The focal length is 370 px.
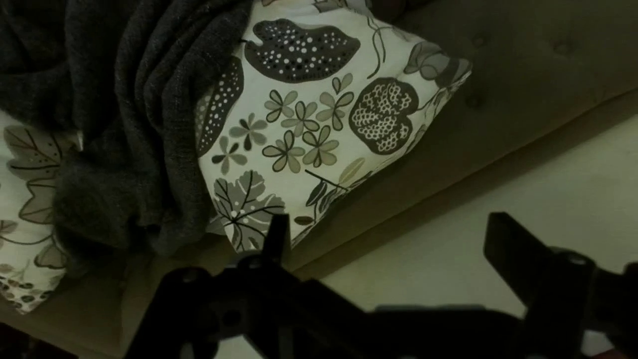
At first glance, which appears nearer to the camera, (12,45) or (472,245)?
(12,45)

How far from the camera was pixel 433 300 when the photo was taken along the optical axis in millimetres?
694

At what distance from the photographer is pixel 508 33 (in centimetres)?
64.7

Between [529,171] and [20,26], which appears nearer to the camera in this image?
[20,26]

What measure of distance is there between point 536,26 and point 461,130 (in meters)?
0.23

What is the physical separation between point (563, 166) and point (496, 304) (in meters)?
0.27

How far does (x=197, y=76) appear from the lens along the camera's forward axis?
1.564ft

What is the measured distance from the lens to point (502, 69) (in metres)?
0.62

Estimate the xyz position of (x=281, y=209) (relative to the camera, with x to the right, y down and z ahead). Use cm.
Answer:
(-5.4, 3.7, 49.6)

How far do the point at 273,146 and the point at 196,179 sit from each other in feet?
0.44

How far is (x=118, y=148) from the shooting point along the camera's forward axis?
0.57m

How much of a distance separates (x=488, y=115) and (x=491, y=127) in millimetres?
22

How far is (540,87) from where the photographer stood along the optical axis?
23.01 inches

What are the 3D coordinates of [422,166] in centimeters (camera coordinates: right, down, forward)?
(17.2, -2.6, 61.7)

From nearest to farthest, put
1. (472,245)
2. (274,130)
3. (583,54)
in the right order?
(274,130), (583,54), (472,245)

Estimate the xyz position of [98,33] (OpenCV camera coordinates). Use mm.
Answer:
(-320, -215, 527)

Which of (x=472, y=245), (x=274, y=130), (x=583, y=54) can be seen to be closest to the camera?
(x=274, y=130)

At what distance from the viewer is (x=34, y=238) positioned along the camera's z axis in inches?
23.02

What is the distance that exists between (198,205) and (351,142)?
0.842 feet

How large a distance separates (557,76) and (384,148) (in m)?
0.32

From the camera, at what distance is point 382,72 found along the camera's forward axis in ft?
1.69

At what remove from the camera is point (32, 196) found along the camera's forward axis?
0.57 meters
